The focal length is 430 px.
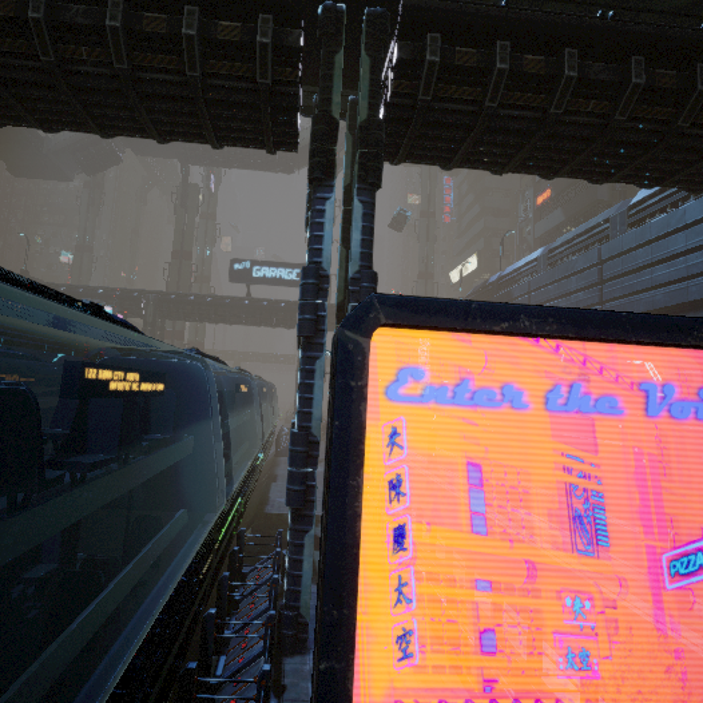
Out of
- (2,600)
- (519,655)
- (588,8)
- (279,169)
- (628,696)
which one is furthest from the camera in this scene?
(279,169)

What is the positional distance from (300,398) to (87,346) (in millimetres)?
25422

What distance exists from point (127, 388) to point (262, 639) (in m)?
4.87

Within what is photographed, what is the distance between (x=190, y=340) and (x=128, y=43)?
169 feet

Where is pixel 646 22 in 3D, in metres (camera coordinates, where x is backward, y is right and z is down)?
(-8.56, 5.66, -6.37)

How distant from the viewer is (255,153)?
43311 mm

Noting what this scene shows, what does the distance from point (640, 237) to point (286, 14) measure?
54.3ft

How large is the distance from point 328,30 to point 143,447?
8358 mm

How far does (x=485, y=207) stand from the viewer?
62594 mm

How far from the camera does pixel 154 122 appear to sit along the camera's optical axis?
9215 mm

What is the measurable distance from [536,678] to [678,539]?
5994 millimetres

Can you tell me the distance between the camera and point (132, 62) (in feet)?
25.2

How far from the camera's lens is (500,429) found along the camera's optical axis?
92.8ft

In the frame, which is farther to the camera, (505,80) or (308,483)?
(505,80)

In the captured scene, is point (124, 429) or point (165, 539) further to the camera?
point (165, 539)

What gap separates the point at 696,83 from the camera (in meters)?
8.68

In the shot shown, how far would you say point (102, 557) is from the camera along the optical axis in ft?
14.8

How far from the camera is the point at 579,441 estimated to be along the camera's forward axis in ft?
69.0

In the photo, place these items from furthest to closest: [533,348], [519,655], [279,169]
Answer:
[279,169]
[533,348]
[519,655]

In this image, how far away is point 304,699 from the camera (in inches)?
244

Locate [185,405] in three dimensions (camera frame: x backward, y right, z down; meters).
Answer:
(-7.40, -2.96, 0.96)

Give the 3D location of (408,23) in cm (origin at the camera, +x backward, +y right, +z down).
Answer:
(-803, 105, -617)

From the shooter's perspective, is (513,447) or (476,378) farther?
(476,378)
